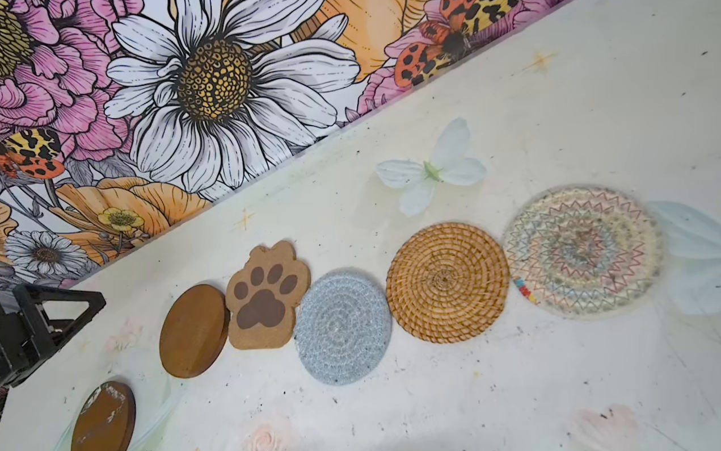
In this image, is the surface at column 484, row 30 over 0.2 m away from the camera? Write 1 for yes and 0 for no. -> 1
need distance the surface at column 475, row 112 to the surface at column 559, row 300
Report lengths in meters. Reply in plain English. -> The actual distance between the surface at column 475, row 112 and the surface at column 559, row 300 is close to 0.205 m.
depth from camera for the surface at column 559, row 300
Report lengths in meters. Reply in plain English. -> From the lens, the surface at column 559, row 300 is about 0.306 m away.
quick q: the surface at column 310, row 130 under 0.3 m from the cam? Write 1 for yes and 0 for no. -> 0
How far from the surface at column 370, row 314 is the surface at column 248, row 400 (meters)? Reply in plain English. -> The Euclidean distance from the surface at column 248, row 400 to the surface at column 370, row 314 measures 0.157 m.
